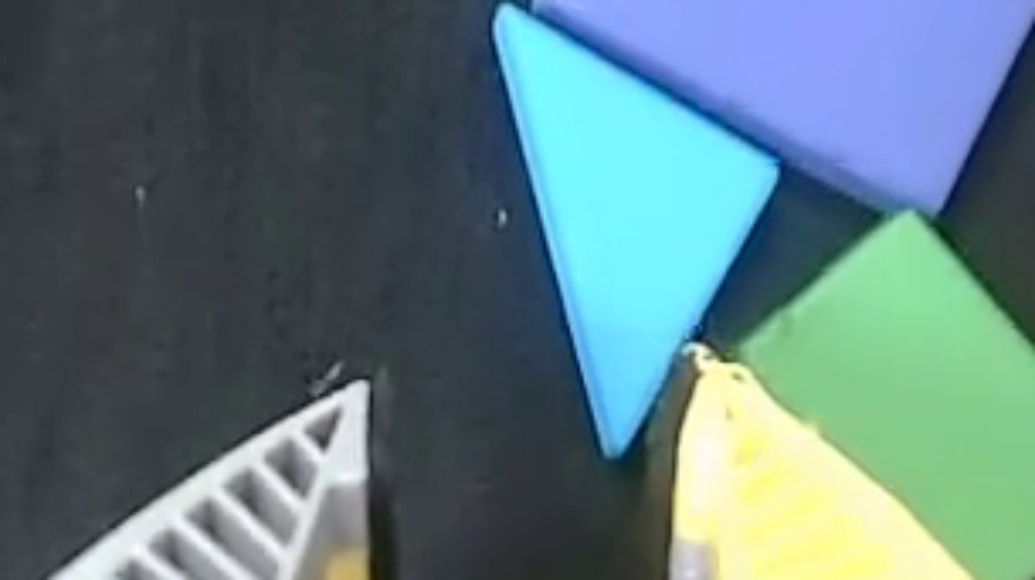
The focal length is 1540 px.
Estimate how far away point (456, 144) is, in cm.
16.5
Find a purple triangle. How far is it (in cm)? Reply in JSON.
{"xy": [850, 35], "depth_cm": 16.2}
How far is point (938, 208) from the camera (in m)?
0.161
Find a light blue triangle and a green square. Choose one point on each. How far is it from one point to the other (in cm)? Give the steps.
Light blue triangle: pixel (626, 198), depth ~ 16.0 cm
Green square: pixel (941, 405), depth ~ 15.3 cm
Difference in the image plane ~ 3.7 cm
Depth difference = 16.0 - 15.3 = 0.7 cm
Distance = sqrt(difference in the image plane**2 + depth difference**2) = sqrt(3.7**2 + 0.7**2) = 3.8 cm
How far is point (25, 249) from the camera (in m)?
0.162
